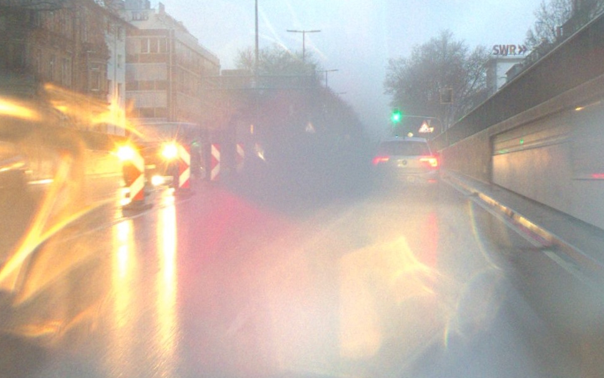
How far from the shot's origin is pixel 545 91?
20288 mm

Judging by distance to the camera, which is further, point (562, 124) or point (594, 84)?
point (562, 124)

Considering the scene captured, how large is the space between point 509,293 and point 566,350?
2594 mm

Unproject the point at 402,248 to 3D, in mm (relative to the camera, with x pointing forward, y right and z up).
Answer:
(22685, 2261, -1278)

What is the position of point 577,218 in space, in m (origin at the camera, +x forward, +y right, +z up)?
(15.73, 4.37, -0.44)

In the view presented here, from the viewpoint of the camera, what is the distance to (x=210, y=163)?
29390 millimetres

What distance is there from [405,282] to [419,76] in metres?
50.8

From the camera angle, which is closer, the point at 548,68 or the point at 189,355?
the point at 548,68

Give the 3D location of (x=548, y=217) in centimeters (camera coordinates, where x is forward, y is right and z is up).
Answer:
(1718, 427, -48)

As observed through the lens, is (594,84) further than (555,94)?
No

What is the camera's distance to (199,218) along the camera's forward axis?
24893mm

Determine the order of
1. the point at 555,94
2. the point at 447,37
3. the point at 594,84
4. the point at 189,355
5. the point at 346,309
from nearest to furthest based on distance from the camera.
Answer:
the point at 346,309 → the point at 594,84 → the point at 555,94 → the point at 189,355 → the point at 447,37

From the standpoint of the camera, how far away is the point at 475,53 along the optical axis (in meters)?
71.2

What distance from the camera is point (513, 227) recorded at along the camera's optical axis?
55.3 feet

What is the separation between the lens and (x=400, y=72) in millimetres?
72189

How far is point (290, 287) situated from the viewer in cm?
2944

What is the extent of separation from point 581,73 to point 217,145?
1482 cm

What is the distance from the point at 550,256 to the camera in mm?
12959

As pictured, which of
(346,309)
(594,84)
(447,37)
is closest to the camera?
(346,309)

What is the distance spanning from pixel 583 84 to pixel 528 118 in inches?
139

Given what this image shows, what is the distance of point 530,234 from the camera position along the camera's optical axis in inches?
611

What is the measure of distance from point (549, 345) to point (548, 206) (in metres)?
12.0

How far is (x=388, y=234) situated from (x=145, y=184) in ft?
18.7
